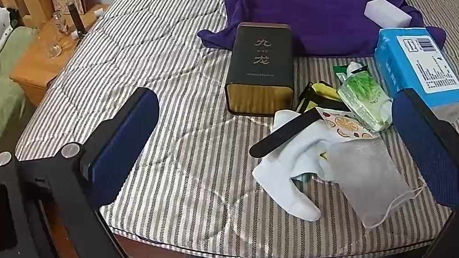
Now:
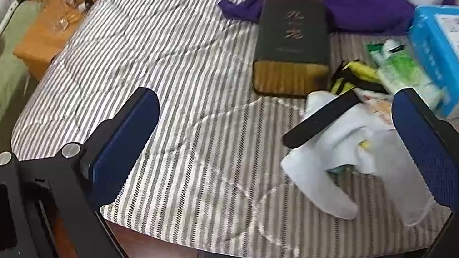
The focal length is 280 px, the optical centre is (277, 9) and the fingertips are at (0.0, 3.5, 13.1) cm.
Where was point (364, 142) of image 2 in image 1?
[324, 153]
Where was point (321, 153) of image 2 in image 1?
[285, 163]
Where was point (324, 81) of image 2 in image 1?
[290, 101]
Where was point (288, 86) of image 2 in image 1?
[259, 106]
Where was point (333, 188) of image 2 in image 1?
[298, 193]
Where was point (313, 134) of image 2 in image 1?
[277, 146]
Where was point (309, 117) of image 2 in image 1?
[274, 132]
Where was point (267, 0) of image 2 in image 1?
[240, 30]
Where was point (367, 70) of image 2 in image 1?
[330, 90]
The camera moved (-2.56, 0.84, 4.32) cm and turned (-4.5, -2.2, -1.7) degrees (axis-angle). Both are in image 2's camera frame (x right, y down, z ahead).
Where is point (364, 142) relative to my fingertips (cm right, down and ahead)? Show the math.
In image 1: (324, 153)
Lens distortion: too large to triangulate
Depth by eye ≈ 22.8 cm
Right of the camera ≈ 8.0 cm
Down from the camera ≈ 12.2 cm
Offset = (right, down, depth) - fingertips = (8.0, 12.2, 22.8) - (0.0, 3.5, 13.1) = (8.0, 8.7, 9.7) cm
If I closed now, would that point be between the fingertips? no
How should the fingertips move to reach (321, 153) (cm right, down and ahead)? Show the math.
In image 1: (285, 163)
Lens distortion: too large to triangulate
Depth by eye ≈ 22.8 cm
Right of the camera ≈ 4.0 cm
Down from the camera ≈ 13.0 cm
Offset = (right, down, depth) - fingertips = (4.0, 13.0, 22.8) - (0.0, 3.5, 13.1) = (4.0, 9.5, 9.7) cm
If I closed now, would that point be between the fingertips? no
